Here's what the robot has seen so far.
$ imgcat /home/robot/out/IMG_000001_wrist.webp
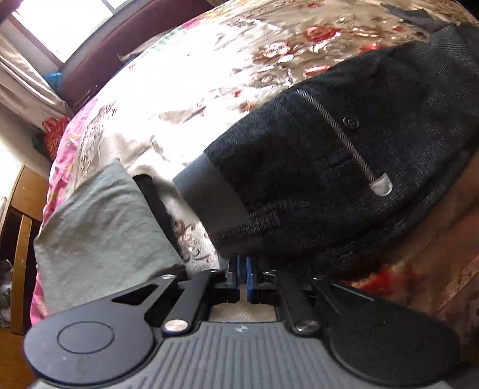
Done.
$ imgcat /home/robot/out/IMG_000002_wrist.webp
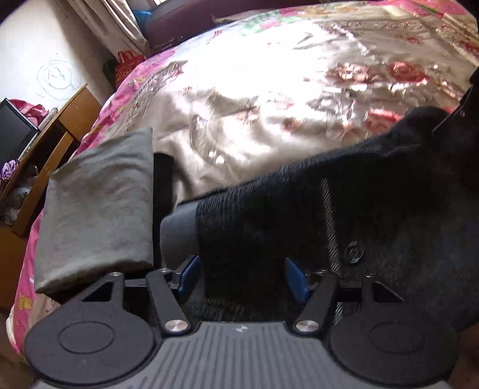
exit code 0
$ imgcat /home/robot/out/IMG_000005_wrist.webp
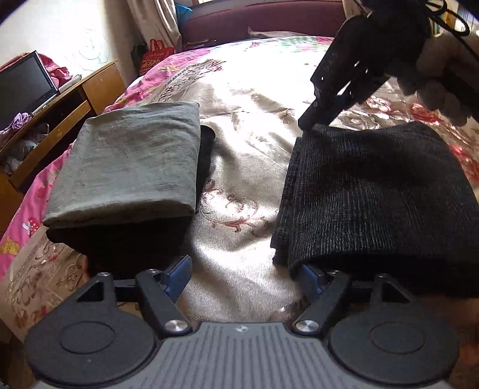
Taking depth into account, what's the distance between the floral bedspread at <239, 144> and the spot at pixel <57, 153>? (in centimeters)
106
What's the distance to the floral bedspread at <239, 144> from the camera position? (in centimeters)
31
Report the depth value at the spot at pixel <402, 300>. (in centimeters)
7
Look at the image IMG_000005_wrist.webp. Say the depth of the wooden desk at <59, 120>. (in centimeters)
86
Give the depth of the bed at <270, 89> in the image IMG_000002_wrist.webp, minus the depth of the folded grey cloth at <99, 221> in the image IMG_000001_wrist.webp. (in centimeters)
11
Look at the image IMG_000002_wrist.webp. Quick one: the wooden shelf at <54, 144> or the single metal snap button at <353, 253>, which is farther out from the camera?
wooden shelf
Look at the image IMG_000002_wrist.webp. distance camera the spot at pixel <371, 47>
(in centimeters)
34
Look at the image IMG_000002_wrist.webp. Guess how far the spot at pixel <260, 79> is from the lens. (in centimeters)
36
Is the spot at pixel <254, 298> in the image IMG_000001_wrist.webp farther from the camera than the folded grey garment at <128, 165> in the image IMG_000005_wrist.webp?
No.
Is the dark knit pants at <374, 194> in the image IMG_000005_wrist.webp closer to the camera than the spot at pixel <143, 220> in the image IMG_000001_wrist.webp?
Yes.
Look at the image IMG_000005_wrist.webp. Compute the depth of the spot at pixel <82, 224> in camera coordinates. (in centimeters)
19
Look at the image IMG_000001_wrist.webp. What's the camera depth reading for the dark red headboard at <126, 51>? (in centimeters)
143
